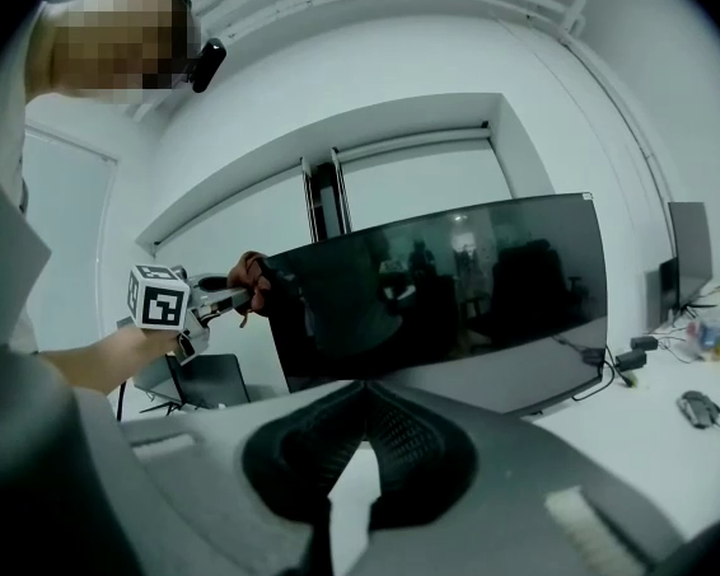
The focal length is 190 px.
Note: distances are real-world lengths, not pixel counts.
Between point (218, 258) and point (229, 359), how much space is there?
54.3cm

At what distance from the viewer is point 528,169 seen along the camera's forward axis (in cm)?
48.7

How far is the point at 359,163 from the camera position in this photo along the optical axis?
0.742m

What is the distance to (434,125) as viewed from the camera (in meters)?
0.631

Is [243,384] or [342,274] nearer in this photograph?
[342,274]

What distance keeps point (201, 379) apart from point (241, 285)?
0.631m

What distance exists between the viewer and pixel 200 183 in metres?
0.685

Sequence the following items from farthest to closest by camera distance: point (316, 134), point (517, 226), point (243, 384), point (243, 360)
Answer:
point (243, 360) > point (316, 134) > point (243, 384) > point (517, 226)

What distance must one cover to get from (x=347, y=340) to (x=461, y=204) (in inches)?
27.37

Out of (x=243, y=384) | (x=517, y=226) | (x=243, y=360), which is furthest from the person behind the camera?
(x=243, y=360)

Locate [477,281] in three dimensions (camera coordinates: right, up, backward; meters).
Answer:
(0.165, 0.009, -0.243)

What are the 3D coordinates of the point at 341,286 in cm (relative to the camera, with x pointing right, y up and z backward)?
(-2.8, 0.2, -28.6)

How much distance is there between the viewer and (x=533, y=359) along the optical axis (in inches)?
8.99

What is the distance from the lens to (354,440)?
3.79 inches

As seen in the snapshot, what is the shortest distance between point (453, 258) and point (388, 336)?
145 millimetres

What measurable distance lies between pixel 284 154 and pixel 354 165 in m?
0.305

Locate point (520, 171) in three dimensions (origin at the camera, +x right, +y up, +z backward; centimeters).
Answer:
(61.4, 45.0, -52.7)

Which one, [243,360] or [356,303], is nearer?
[356,303]

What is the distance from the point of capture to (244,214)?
2.630ft

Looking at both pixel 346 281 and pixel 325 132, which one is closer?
pixel 346 281

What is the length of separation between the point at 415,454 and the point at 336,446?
41 mm

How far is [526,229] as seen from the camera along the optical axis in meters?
0.221

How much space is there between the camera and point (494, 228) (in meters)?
0.232
